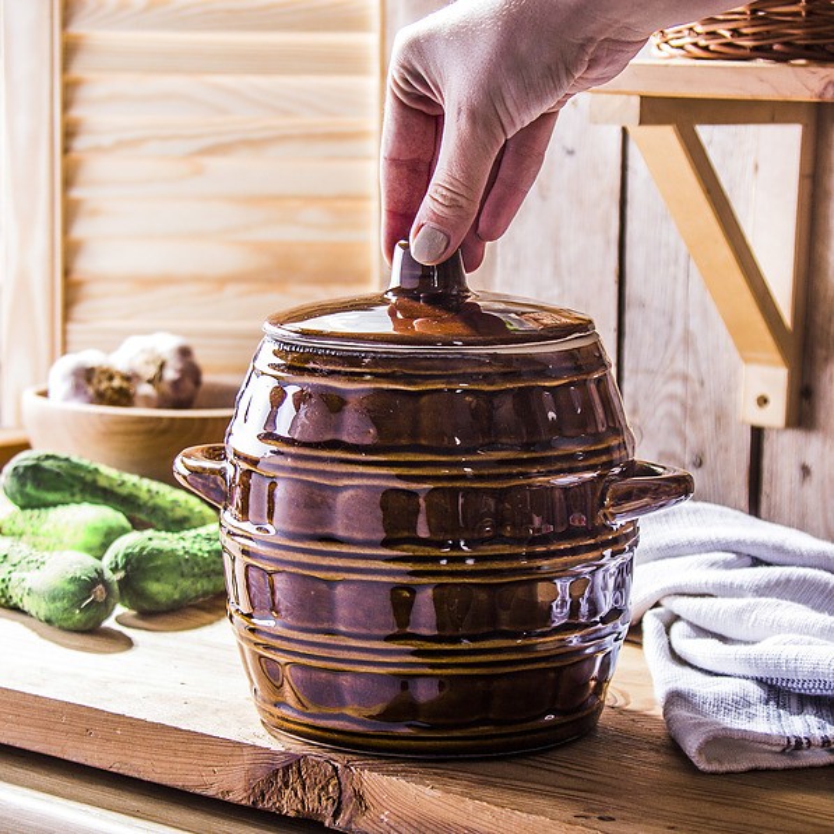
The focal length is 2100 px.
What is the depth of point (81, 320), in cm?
159.4
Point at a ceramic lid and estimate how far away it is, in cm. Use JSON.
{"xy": [429, 315], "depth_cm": 98.2}
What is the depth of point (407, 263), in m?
1.01
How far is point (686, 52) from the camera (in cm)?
116.8
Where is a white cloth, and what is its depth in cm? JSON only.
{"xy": [738, 636], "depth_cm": 111.6}
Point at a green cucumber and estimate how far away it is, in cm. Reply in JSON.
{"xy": [166, 567], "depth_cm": 119.7}
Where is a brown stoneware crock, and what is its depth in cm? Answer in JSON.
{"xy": [428, 521], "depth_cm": 95.4}
